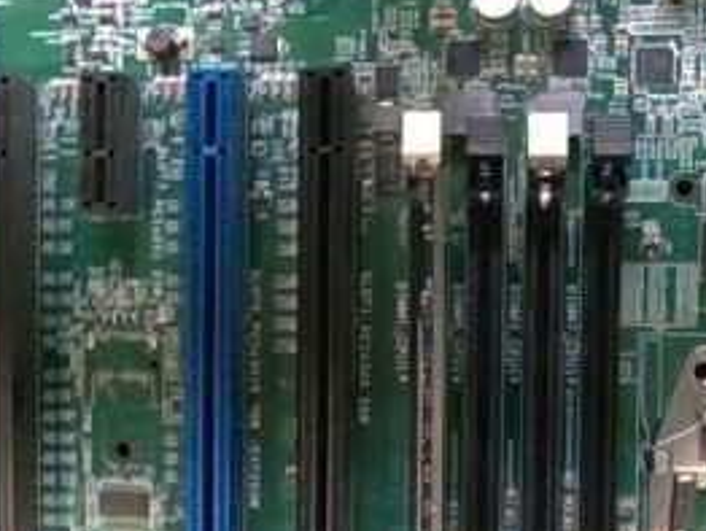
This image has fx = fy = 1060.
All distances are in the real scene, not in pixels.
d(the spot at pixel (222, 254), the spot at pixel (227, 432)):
3.3 cm
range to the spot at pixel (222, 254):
19.3 cm
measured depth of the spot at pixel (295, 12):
19.9 cm
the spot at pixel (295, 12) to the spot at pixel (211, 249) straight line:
4.7 cm
